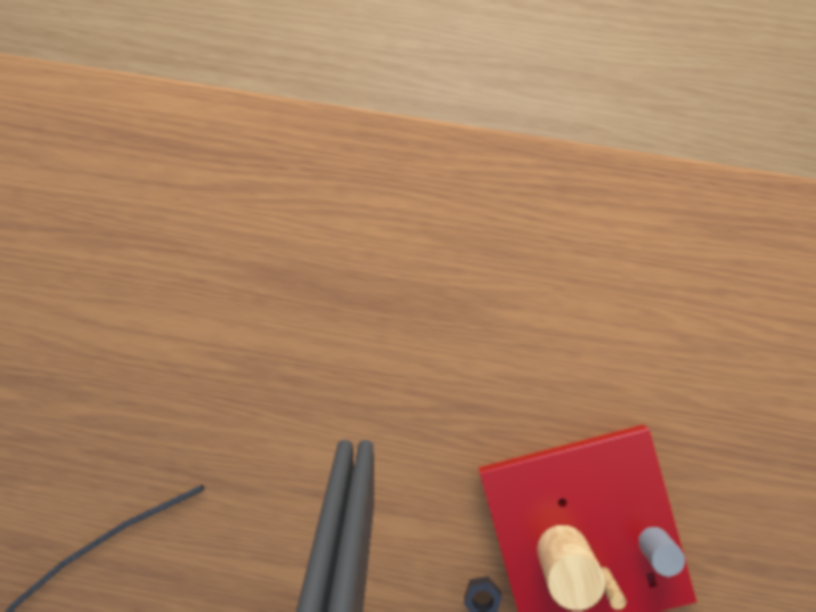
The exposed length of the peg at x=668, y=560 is 2.6 cm.
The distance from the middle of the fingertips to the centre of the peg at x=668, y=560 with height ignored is 16.9 cm.
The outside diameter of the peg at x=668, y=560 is 1.6 cm.
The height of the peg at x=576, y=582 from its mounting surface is 4.3 cm.
